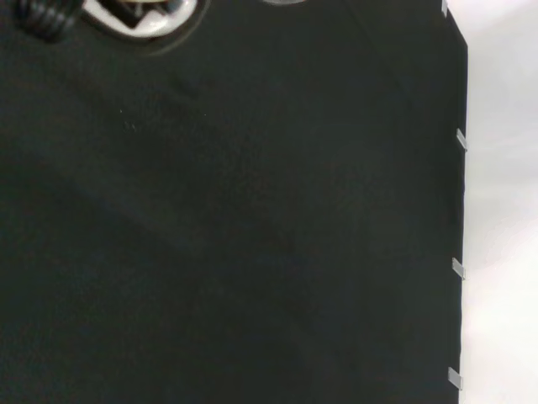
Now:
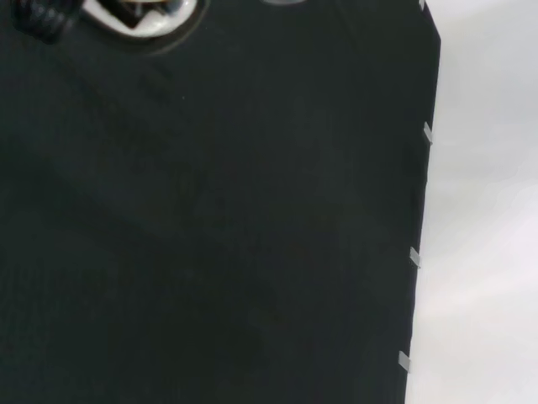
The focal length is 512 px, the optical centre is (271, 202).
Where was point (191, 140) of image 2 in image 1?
[214, 156]
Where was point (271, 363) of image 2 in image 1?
[311, 383]
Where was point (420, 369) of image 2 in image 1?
[473, 387]
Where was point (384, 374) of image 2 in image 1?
[435, 393]
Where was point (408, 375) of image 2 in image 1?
[460, 392]
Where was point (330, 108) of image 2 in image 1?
[356, 118]
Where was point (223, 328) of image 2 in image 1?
[258, 347]
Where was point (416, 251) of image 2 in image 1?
[459, 262]
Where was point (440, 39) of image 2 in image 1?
[467, 46]
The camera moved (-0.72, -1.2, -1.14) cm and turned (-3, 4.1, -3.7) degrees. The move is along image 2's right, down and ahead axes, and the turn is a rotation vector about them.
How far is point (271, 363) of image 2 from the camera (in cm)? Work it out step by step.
Match in image 1: (311, 383)
Lens distortion: small
With the camera's turn undone = (311, 383) rotated by (3, -4.1, 3.7) degrees = (263, 354)
Disparity in y = 354 − 363 = -9 px, too small to triangulate
Estimated depth ≈ 48.9 cm
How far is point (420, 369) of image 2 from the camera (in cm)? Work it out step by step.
Match in image 1: (473, 387)
Lens distortion: small
With the camera's turn undone = (473, 387) rotated by (3, -4.1, 3.7) degrees = (418, 364)
Disparity in y = 364 − 369 = -5 px, too small to triangulate
Estimated depth ≈ 75.5 cm
